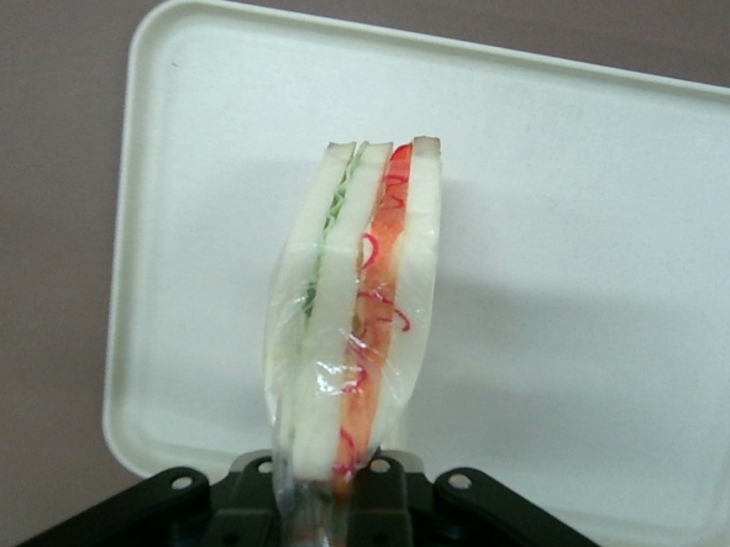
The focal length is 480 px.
Q1. Estimate how far the sandwich at column 360, row 320 lies from the cream tray at column 592, row 283 in the physical scene. Roughly is fine. Reply in plain English.
A1. They're about 0.18 m apart.

Q2. How distant is the surface at column 723, row 124 from the surface at column 320, row 321? Roughly is fine. Reply in plain English.
A2. Estimated: 0.25 m.

Q3. What is the depth value of the sandwich at column 360, row 320? Roughly is fine. Reply in plain English.
A3. 0.13 m.

Q4. 0.4 m — is the cream tray at column 592, row 283 closer than that to the camera?
A4. yes

Q5. What depth does the camera see the surface at column 320, row 321 at? Roughly is fine. Reply in plain English.
A5. Around 0.13 m.

Q6. What is the depth value of the surface at column 502, row 157? Roughly is fine. Reply in plain English.
A6. Depth: 0.26 m.

Q7. Can you measure the surface at column 502, row 157 to the surface at column 350, row 45? Roughly is fine. Reply in plain English.
A7. The distance is about 0.10 m.

Q8. What's the camera's distance to the surface at column 723, row 124? Roughly is fine. Reply in plain English.
A8. About 0.25 m from the camera.

